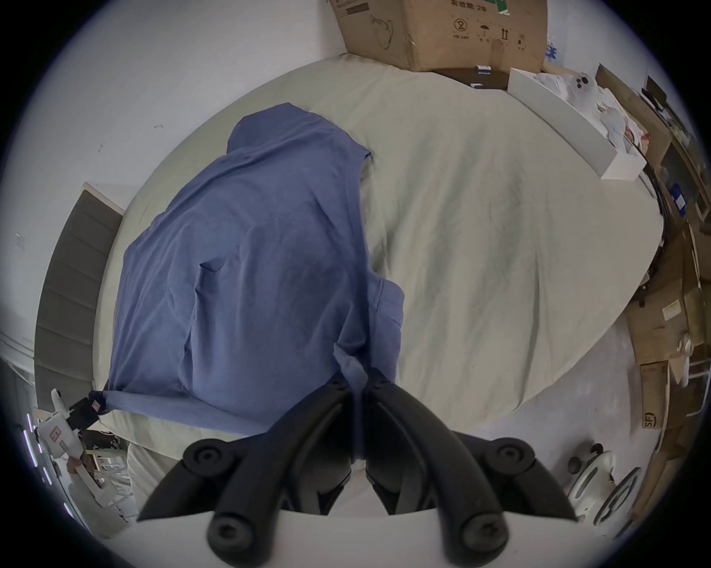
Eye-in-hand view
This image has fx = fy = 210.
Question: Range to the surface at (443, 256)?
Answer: Approximately 16.4cm

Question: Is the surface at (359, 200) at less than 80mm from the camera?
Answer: No

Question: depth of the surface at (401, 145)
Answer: Approximately 21.8cm

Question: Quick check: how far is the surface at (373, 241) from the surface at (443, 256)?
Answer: Approximately 6.2cm

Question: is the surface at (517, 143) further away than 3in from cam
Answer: Yes

